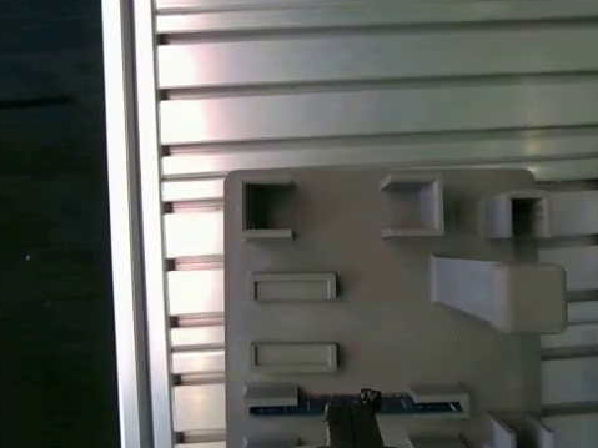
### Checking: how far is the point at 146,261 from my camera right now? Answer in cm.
About 34.6 centimetres.

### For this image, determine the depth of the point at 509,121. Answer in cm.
About 34.6 centimetres.

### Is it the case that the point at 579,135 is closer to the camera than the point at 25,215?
Yes.

